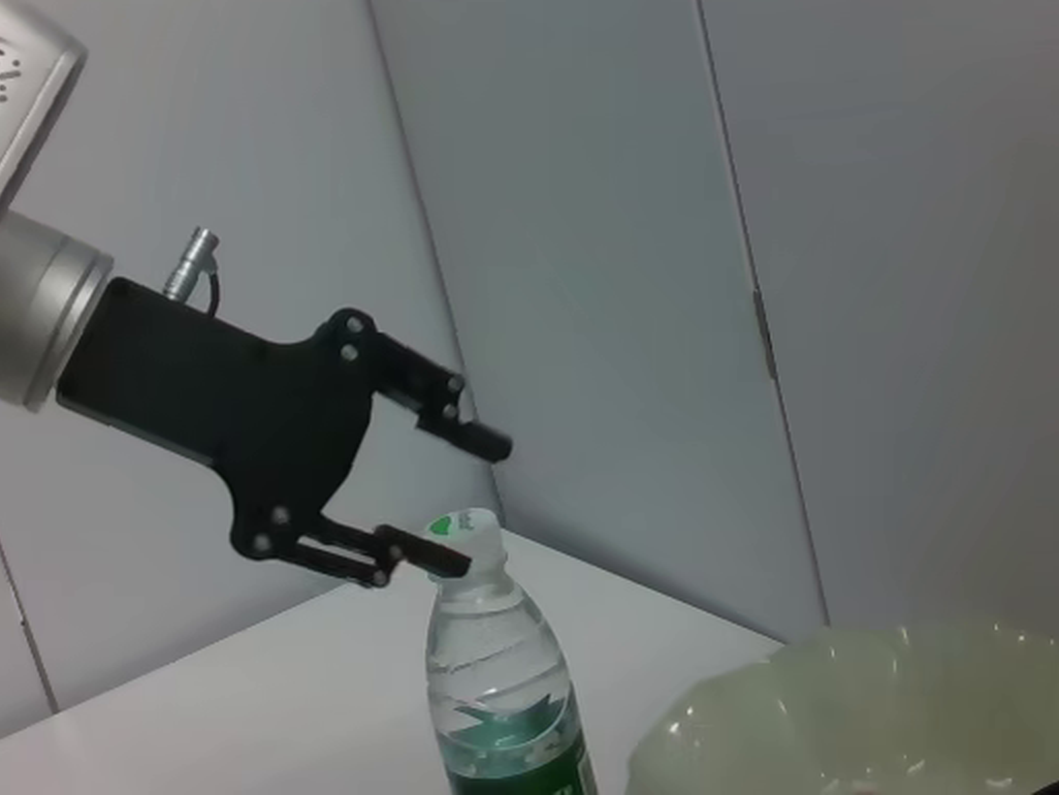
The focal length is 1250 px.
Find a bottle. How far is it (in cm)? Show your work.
Position in the image: (500, 682)
Opposite edges: (427, 674), (558, 645)
Size in pixels = √((558 - 427)² + (674 - 645)²) = 134 px
Physical size ≈ 5.4 cm
Depth = focal length · physical size / size in pixels = 1250 · 5.4 / 134 = 50.4 cm
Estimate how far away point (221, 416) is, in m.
0.397
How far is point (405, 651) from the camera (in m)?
0.807
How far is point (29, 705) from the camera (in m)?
0.848
